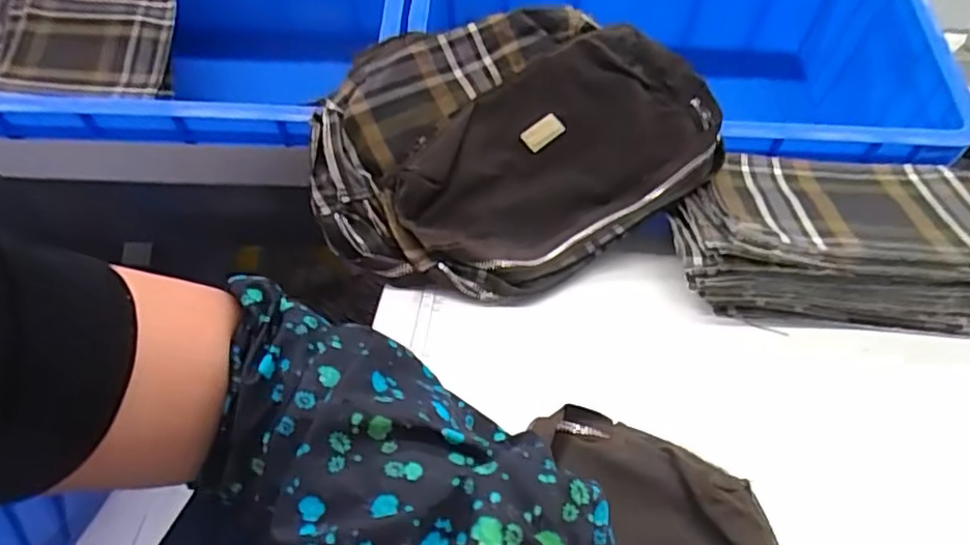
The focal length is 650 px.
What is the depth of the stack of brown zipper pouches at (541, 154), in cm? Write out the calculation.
Endpoints: (311, 154), (722, 154)
Real size ≈ 33.1 cm
Apparent size = 722 - 311 = 411 px
Distance = focal length × real size / apparent size = 650 × 33.1 / 411 = 52.3 cm
